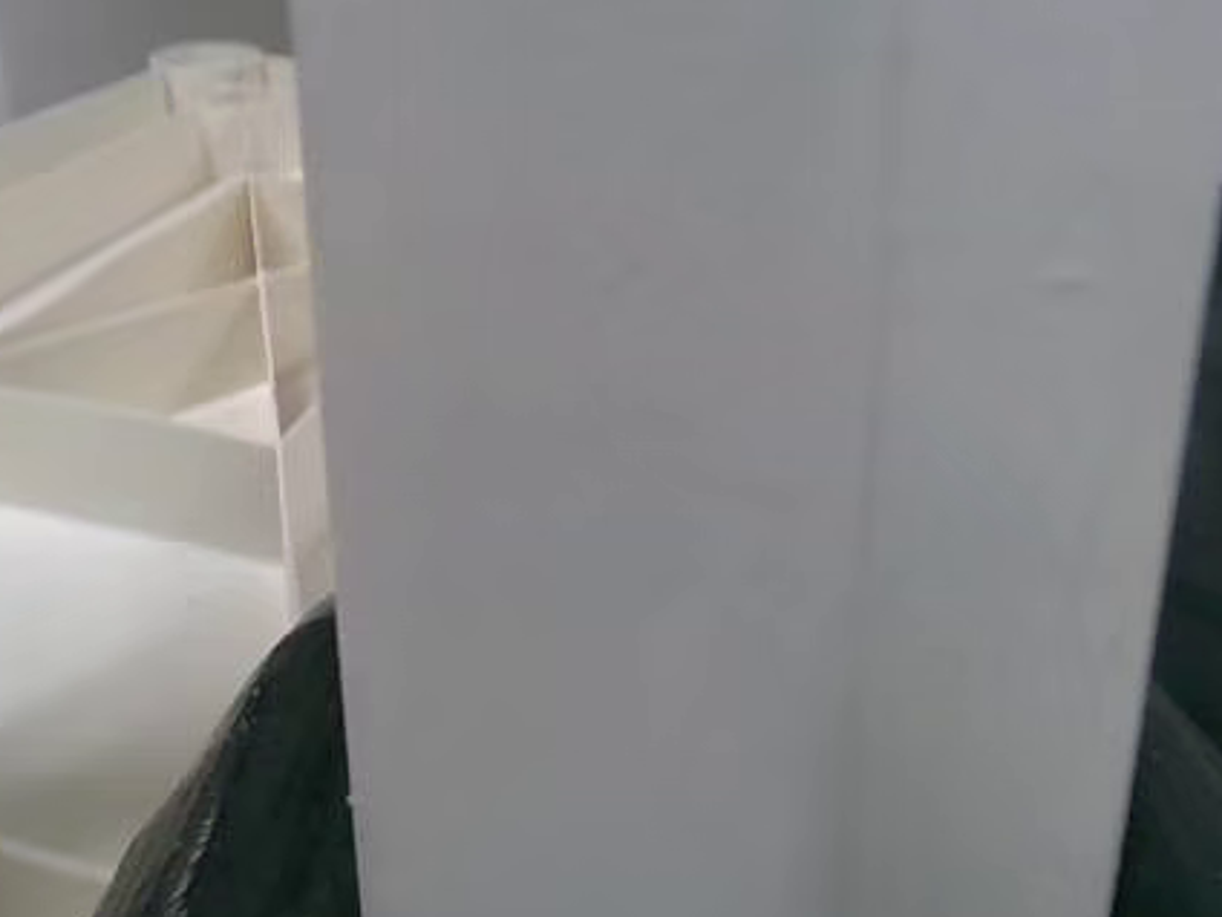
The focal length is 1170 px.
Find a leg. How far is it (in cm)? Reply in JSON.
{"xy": [759, 529], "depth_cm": 5.4}
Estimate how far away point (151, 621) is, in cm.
27.9
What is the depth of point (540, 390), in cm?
5.4
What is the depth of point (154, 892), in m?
0.060
